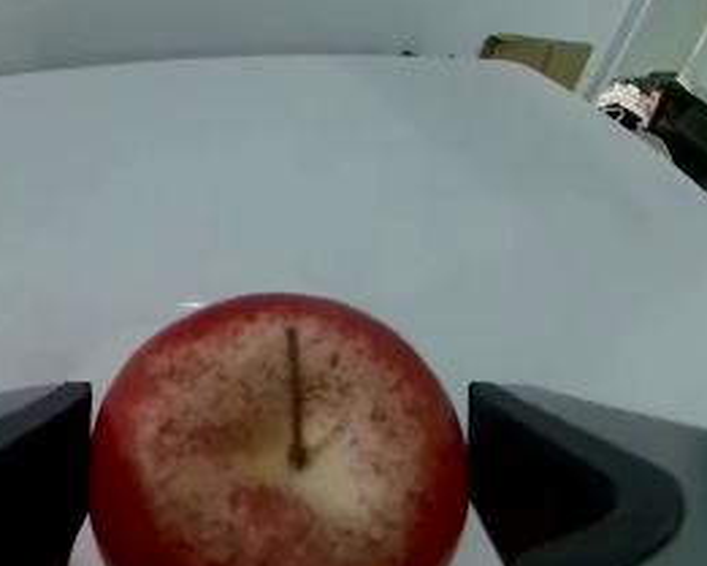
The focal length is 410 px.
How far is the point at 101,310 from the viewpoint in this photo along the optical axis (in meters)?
0.170

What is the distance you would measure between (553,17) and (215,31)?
2.721ft

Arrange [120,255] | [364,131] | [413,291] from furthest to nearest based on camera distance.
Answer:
[364,131], [413,291], [120,255]

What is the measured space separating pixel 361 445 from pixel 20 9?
42.5cm

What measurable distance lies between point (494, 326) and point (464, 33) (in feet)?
2.135

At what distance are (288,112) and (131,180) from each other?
139 millimetres

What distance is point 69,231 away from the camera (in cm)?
18.4

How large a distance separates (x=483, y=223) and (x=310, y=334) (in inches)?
8.19

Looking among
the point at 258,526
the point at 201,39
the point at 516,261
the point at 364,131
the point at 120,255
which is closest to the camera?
the point at 258,526

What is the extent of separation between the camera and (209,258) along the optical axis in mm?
207

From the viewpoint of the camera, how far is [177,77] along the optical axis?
29.6cm

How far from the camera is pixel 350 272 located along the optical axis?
0.228 meters

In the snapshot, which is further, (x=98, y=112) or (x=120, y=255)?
(x=98, y=112)

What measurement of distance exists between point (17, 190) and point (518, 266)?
0.313 m

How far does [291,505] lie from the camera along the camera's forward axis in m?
0.080

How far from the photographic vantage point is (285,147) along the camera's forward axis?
27.2 centimetres

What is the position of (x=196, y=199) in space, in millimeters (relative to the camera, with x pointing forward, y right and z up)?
(225, -93, 48)

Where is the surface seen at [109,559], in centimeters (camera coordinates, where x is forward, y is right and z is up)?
(8.0, -5.4, -6.9)

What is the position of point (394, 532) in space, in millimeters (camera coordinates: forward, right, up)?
(83, 10, -53)

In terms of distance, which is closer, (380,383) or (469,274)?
(380,383)

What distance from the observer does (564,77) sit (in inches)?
40.40

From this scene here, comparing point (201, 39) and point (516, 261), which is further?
point (201, 39)

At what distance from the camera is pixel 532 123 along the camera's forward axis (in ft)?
1.200
